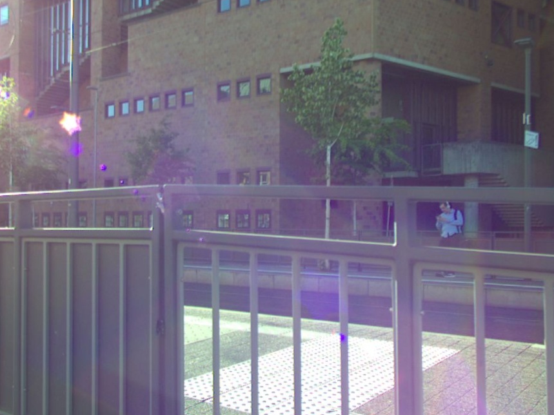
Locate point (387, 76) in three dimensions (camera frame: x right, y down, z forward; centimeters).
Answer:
(513, -608, 3214)

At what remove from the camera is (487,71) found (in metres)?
35.1

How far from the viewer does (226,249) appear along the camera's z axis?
17.4 metres

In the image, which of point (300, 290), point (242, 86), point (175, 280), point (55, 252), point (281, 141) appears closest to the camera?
point (300, 290)

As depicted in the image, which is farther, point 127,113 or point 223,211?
point 127,113

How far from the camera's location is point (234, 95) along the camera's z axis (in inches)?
1273

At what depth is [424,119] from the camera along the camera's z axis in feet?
110

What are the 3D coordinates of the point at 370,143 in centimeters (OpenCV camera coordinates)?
(330, -229, 2454)

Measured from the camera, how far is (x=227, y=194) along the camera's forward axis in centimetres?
3234

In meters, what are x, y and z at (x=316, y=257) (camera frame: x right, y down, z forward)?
(0.89, 1.19, 16.03)

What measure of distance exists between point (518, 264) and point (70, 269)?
34.4 ft

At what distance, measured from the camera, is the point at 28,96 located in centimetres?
4265

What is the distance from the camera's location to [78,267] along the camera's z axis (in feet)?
53.3

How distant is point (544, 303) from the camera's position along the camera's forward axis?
10.7 meters

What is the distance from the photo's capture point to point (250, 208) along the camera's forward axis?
31641 mm

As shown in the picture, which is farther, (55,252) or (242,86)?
(242,86)

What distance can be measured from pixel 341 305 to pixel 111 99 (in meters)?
28.9

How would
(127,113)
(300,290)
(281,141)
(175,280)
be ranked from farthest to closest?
1. (127,113)
2. (281,141)
3. (175,280)
4. (300,290)

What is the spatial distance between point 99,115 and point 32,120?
6.45 meters

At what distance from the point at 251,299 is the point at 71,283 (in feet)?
16.7

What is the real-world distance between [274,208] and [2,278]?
1709 centimetres

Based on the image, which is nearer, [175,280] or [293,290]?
[293,290]

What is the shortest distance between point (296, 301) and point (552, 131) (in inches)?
1319
